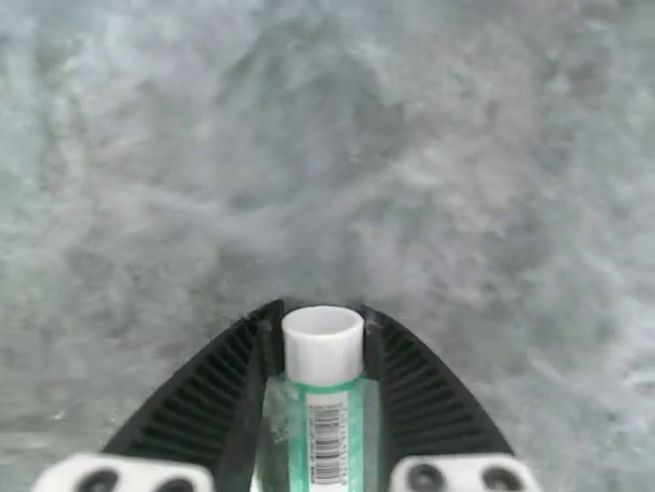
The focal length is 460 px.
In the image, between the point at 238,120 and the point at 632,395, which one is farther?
the point at 632,395

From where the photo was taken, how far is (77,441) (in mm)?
127

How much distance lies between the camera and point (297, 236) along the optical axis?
11.7 centimetres

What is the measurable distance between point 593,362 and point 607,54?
0.270 ft

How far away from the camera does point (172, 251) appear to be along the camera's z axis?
117mm

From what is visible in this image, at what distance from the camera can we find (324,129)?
111 millimetres

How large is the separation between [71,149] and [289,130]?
2.01 inches

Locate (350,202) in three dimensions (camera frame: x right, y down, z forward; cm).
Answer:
(0.3, -1.1, 11.5)

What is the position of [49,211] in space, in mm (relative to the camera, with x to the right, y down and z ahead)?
(-69, -8, 112)

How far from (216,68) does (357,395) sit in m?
0.085

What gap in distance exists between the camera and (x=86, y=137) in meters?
0.108

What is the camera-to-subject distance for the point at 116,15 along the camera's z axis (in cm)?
10.2

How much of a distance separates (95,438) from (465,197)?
11.9cm

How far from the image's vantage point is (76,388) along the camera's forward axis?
0.403 feet

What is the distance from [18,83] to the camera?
10.3 cm

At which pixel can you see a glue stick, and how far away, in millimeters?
(322,410), 113 millimeters
